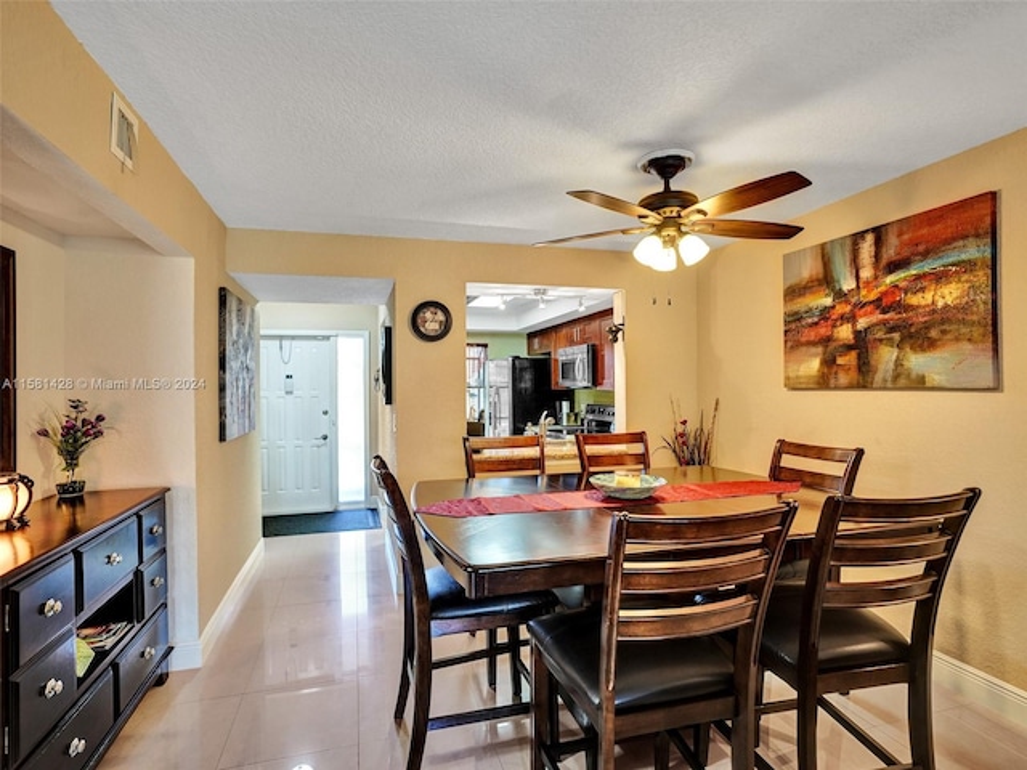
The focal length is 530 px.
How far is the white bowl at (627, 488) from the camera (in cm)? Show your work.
Edges: (588, 481), (666, 483)
Physical size ≈ 31.6 cm
Size in the image = √((666 - 588)² + (483 - 481)²) = 78 px
Distance = focal length · physical size / size in the image = 530 · 31.6 / 78 = 214.7 cm
